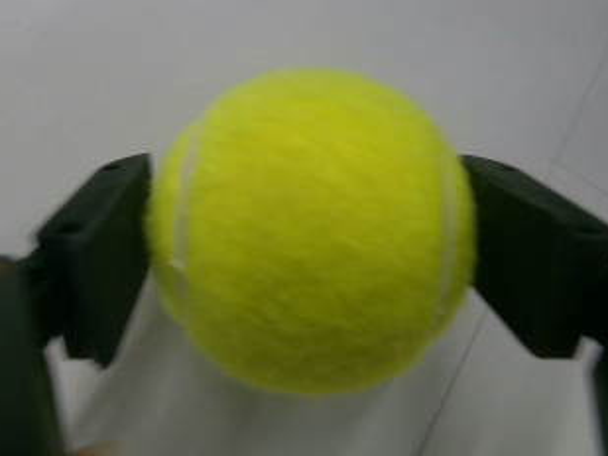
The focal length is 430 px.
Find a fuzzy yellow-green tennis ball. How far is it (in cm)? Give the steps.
Pixel: (311, 228)
Endpoints: (148, 231), (473, 231)
Size in pixels = 473 - 148 = 325 px
True size ~ 6.4 cm
Distance from the camera = focal length * true size / size in pixels = 430 * 6.4 / 325 = 8.5 cm
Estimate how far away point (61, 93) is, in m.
0.131
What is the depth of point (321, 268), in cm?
7.8
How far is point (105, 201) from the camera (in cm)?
8.2
